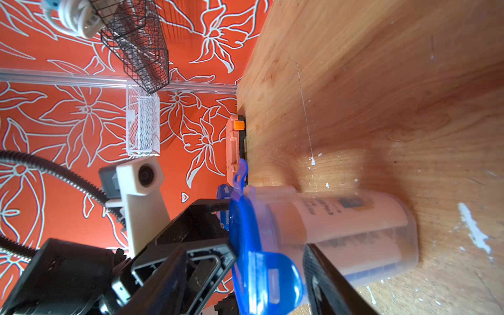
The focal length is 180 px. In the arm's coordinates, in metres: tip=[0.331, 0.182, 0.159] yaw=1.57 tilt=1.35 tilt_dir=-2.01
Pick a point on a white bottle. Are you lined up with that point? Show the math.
White bottle: at (341, 218)
Where the gripper would land if lowered vertically: (444, 227)
Offset right in the picture ≈ -0.022 m
Offset up in the picture ≈ 0.004 m
Picture right, in the arm's axes = (cos(yaw), sin(yaw)) = (cos(1.57), sin(1.57)) = (0.001, 1.000)
Picture up, in the arm's axes = (-sin(yaw), cos(yaw)) = (-1.000, 0.001)
Move = offset right · picture right + offset up · picture up = -0.022 · (0.001, 1.000) + 0.004 · (-1.000, 0.001) = (-0.004, -0.022) m
Goal = tip + move = (0.331, 0.182) + (-0.004, -0.022) = (0.327, 0.160) m
Distance to move = √((-0.004)² + (-0.022)²) = 0.022 m
Lined up (within 0.02 m)? 0.022 ≥ 0.02, so no
